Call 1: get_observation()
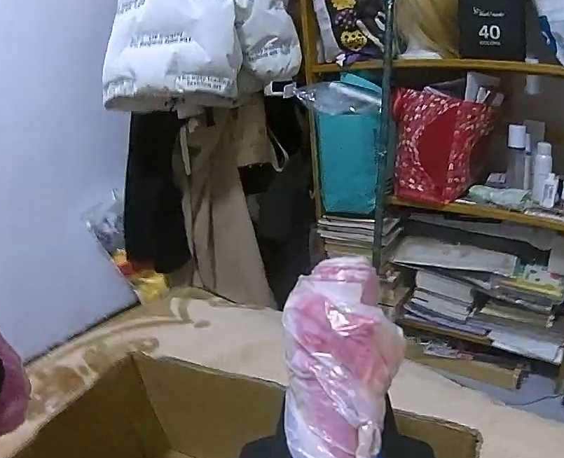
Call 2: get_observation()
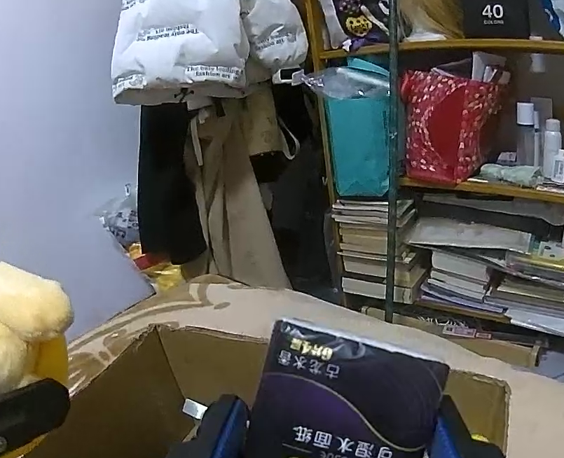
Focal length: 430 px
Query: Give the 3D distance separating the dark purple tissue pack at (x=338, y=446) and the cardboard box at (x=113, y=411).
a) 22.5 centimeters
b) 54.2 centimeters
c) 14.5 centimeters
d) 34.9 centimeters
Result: a) 22.5 centimeters
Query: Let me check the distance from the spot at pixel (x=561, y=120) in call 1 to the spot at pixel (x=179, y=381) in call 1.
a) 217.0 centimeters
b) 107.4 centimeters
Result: b) 107.4 centimeters
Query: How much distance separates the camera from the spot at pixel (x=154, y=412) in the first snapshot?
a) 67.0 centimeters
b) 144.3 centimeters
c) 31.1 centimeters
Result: c) 31.1 centimeters
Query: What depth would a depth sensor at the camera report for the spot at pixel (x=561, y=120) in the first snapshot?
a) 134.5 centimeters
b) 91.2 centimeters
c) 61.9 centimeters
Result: b) 91.2 centimeters
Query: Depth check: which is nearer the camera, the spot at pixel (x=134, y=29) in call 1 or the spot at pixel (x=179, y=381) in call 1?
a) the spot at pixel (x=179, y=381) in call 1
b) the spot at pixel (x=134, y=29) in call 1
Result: a) the spot at pixel (x=179, y=381) in call 1
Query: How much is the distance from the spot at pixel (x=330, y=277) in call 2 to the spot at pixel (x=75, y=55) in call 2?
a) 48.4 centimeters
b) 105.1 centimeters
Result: b) 105.1 centimeters
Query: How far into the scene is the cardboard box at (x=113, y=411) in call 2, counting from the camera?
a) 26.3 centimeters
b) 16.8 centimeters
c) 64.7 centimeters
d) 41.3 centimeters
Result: a) 26.3 centimeters
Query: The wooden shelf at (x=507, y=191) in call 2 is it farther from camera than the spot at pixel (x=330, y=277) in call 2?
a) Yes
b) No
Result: b) No
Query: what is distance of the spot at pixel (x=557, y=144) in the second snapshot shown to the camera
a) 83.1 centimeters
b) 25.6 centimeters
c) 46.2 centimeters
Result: a) 83.1 centimeters
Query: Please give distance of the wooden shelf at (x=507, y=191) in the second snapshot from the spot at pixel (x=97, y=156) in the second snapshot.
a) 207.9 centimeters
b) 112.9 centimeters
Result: b) 112.9 centimeters
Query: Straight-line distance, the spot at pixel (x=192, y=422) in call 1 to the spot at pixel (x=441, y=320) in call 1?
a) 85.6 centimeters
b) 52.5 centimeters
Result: a) 85.6 centimeters
